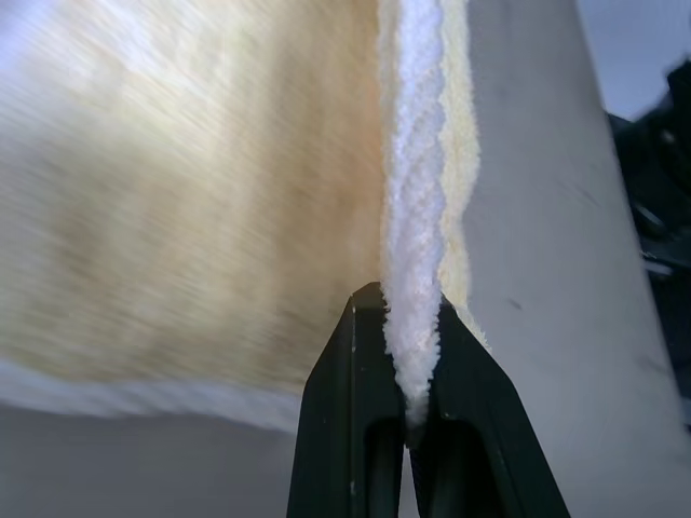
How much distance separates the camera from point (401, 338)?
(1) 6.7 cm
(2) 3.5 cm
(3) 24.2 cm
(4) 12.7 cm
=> 1
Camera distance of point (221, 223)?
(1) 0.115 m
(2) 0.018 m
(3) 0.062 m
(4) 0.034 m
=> 1
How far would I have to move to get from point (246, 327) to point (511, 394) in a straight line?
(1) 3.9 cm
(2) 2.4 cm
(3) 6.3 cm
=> 3
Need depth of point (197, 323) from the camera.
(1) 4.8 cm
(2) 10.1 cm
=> 2
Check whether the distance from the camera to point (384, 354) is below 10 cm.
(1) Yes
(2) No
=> 1
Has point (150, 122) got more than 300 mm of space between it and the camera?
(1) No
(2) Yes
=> 1
